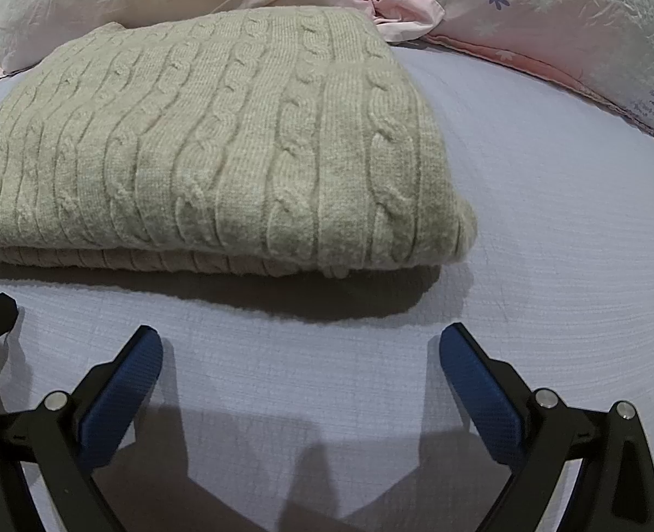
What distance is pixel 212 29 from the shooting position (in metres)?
0.13

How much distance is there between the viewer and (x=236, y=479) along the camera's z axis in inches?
3.59

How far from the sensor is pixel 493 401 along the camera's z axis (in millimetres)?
76

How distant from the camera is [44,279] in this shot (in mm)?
119

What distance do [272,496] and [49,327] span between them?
11.6 cm

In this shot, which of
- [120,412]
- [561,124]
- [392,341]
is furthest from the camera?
[561,124]

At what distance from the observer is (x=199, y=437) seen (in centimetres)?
9.7

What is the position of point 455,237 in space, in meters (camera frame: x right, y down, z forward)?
(0.041, -0.008, 0.100)

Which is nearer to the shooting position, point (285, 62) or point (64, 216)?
point (64, 216)

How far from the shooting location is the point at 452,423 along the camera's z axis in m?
0.10

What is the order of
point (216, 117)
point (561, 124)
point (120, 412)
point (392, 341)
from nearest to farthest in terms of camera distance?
point (120, 412), point (216, 117), point (392, 341), point (561, 124)

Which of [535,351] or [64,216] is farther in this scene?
[535,351]

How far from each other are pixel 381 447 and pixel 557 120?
27.7 centimetres

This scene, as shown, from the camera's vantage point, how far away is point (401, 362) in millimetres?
116

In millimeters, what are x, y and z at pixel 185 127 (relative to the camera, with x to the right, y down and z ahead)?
(-45, -44, 95)

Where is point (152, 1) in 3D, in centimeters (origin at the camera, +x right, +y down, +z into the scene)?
(-15.5, -23.9, 20.2)

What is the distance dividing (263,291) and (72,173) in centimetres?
8.4

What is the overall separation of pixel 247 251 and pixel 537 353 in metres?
0.12

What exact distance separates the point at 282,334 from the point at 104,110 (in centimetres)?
10.8

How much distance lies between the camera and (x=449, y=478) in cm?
9.4

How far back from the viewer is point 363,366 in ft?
0.38

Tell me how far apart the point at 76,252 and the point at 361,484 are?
13.7 cm

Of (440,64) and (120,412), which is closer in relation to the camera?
(120,412)
